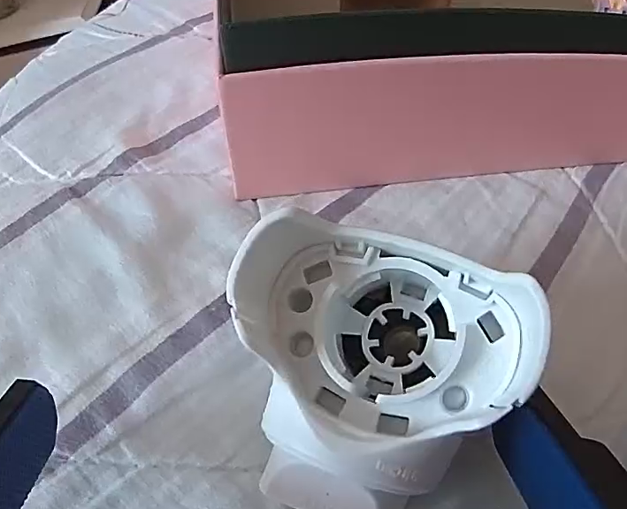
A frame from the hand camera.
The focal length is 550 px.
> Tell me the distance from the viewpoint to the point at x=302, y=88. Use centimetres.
14.0
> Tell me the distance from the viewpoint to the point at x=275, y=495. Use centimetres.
10.1
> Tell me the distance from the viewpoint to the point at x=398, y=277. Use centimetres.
10.1
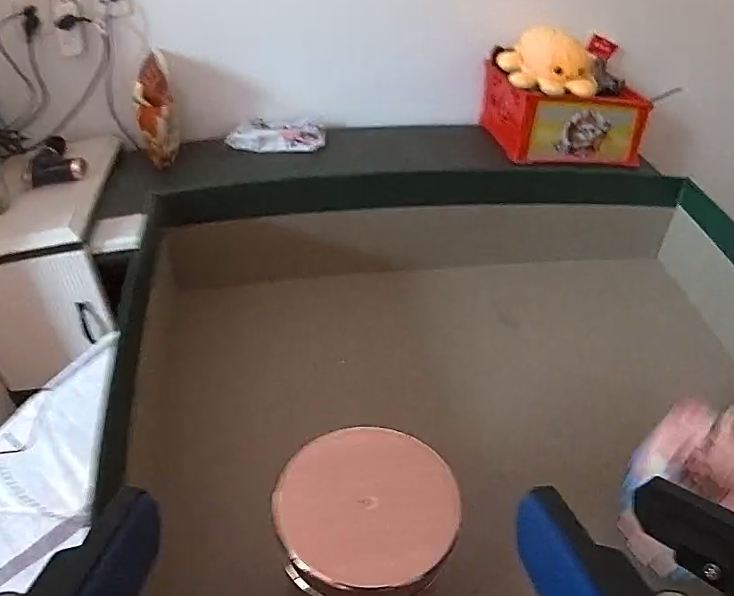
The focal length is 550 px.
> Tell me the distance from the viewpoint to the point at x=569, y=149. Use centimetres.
107.1
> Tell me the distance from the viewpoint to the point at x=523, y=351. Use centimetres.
23.7
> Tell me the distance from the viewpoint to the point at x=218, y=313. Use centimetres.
24.5
